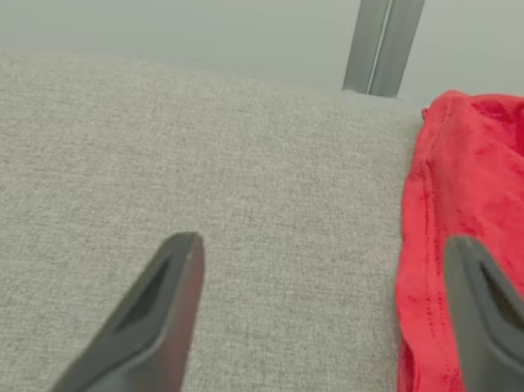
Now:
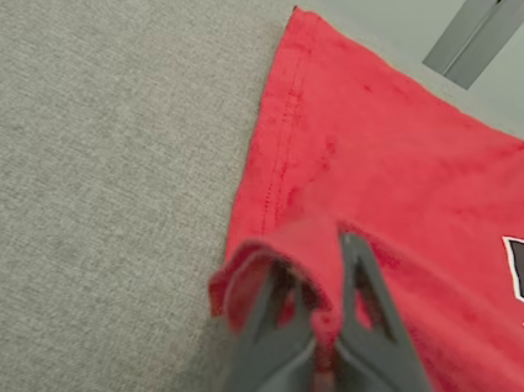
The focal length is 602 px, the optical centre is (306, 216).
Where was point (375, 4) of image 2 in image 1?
[277, 35]
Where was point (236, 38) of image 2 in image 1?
[65, 156]
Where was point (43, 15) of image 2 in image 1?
out of view
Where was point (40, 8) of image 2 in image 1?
out of view
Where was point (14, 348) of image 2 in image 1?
out of view
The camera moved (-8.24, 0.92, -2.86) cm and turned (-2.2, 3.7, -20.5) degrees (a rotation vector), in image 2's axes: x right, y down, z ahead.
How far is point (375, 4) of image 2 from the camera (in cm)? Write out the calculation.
Match in image 1: (277, 35)
Lens distortion: small
Corrected for the turn = (277, 35) rotated by (2.2, -3.7, 20.5) degrees = (309, 4)
Shift in x = 309 − 375 = -66 px
Pixels from centre = 309 − 306 = 3 px
Depth = (focal length × move right − pixels from centre × move ahead) / shift = (602 × (-8.24) − 3 × (-2.86)) / (-66) = (-4960.48 − (-8.58)) / (-66) = -4951.9 / (-66) = 75.0 cm
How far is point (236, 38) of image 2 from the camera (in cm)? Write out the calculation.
Match in image 1: (65, 156)
Lens distortion: small
Corrected for the turn = (65, 156) rotated by (2.2, -3.7, 20.5) degrees = (60, 40)
Shift in x = 60 − 236 = -176 px
Pixels from centre = 60 − 306 = -246 px
Depth = (focal length × move right − pixels from centre × move ahead) / shift = (602 × (-8.24) − (-246) × (-2.86)) / (-176) = (-4960.48 − 703.56) / (-176) = -5664.04 / (-176) = 32.2 cm
